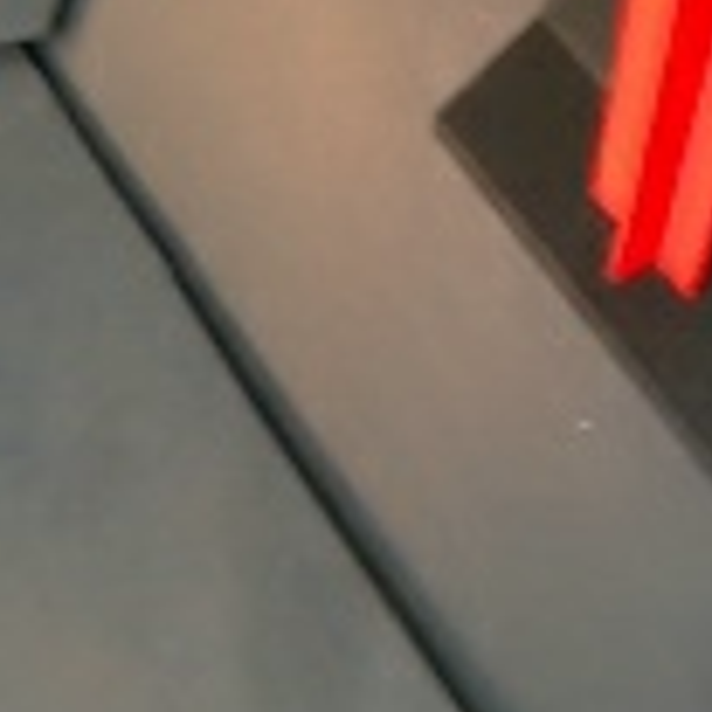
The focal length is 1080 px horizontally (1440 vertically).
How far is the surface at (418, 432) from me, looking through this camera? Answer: 355 mm
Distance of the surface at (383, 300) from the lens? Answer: 356 mm
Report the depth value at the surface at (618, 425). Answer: 308 mm
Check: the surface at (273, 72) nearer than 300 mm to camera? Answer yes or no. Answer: no
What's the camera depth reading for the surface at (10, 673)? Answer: 374 mm
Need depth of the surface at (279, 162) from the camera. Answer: 376 mm
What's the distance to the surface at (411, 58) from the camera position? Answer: 335 mm
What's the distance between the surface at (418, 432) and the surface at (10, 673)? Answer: 143 mm
